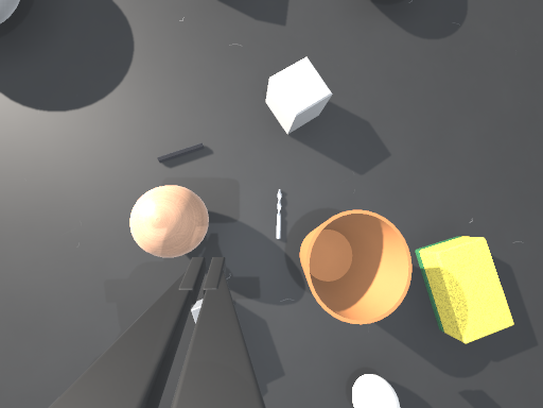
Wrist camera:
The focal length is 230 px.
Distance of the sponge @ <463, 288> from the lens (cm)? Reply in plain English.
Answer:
In this image, the depth of the sponge @ <463, 288> is roughly 23.9 centimeters.
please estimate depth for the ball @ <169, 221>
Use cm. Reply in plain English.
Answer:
The camera sees the ball @ <169, 221> at a depth of 18.2 centimeters.
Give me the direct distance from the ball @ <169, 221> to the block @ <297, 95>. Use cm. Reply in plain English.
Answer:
The segment joining the ball @ <169, 221> and the block @ <297, 95> has a length of 16.8 centimeters.
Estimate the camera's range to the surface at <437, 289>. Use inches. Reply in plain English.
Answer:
From the lens, the surface at <437, 289> is about 9.9 inches away.
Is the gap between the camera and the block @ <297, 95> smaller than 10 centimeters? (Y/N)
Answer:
N
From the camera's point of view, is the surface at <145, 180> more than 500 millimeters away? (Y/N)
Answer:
N
